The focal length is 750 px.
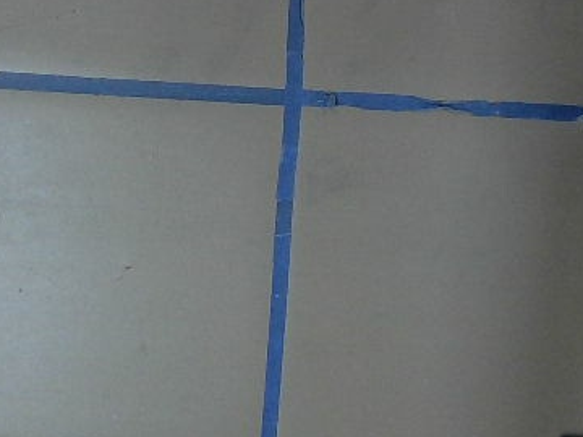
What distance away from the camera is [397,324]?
48.1 cm

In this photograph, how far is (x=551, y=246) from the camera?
0.478 meters

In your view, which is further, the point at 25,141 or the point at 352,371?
the point at 352,371

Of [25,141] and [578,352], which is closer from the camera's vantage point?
[25,141]

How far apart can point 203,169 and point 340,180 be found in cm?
8.4

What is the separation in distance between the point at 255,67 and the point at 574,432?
1.031 feet

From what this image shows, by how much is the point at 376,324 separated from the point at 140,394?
15.6 cm

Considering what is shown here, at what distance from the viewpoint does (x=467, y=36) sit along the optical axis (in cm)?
44.9

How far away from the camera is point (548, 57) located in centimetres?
45.5

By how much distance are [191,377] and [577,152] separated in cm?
27.7

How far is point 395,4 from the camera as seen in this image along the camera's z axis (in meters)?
0.442

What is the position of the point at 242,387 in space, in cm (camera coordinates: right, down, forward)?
(-3.1, 10.7, 48.2)

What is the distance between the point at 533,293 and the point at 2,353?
335mm

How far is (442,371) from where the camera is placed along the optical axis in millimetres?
489

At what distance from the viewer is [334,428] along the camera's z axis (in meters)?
0.492

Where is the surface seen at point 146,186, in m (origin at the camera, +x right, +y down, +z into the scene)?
(-0.088, -0.019, 0.454)

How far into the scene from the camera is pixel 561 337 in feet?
1.608

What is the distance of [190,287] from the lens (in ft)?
1.533

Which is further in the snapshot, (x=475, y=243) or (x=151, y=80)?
(x=475, y=243)

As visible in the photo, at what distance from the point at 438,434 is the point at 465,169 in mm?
174

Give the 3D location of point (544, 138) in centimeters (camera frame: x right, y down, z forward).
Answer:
(15.5, -4.9, 46.4)
